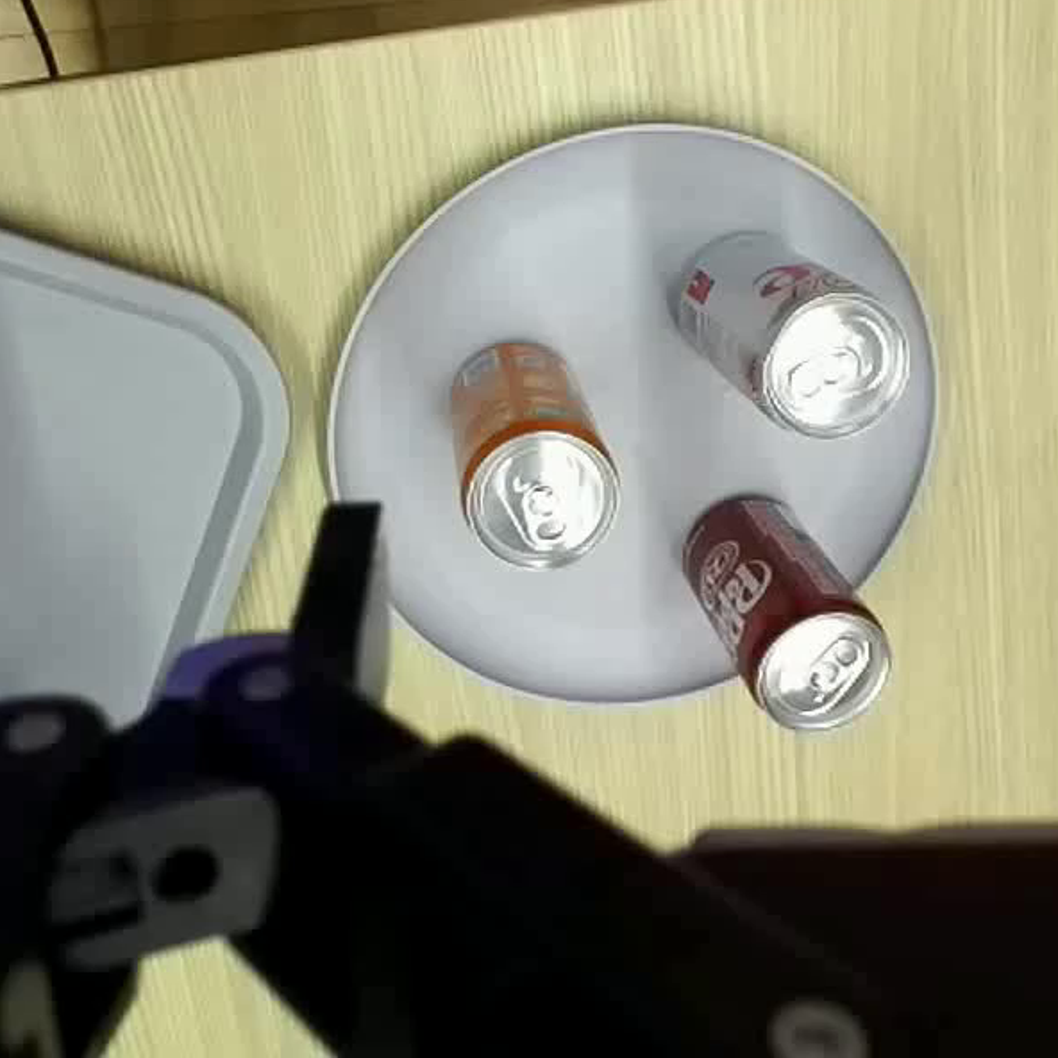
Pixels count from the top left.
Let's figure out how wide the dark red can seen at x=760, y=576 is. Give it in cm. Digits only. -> 5.3
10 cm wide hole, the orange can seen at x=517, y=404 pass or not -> yep
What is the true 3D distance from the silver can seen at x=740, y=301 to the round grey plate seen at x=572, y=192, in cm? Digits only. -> 8.7
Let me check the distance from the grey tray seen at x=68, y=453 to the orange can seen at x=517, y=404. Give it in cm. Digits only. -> 19.6
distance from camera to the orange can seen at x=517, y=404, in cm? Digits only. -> 47.6
